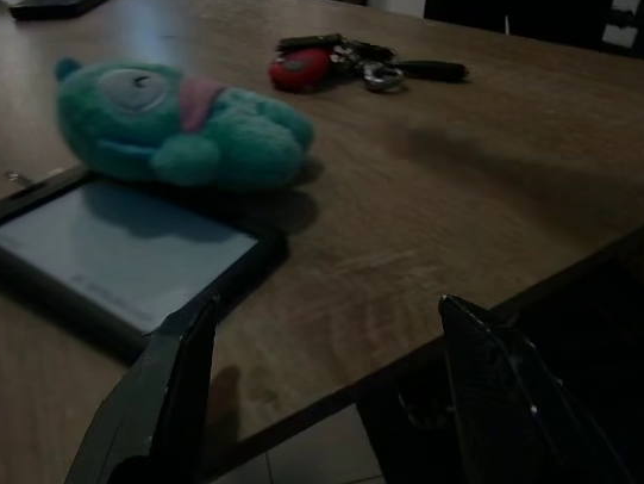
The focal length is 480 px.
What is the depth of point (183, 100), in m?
0.179
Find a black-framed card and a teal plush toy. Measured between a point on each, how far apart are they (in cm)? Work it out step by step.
Black-framed card: at (116, 255), depth ≈ 15.9 cm
Teal plush toy: at (181, 124), depth ≈ 17.6 cm
Difference in the image plane ≈ 5.2 cm
Depth difference = 17.6 − 15.9 = 1.7 cm
Total distance = √(difference in the image plane² + depth difference²) = √(5.2² + 1.7²) = 5.5 cm
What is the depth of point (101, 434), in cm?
6.9
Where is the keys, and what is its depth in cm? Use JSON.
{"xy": [336, 62], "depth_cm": 33.0}
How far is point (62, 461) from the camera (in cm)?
10.5
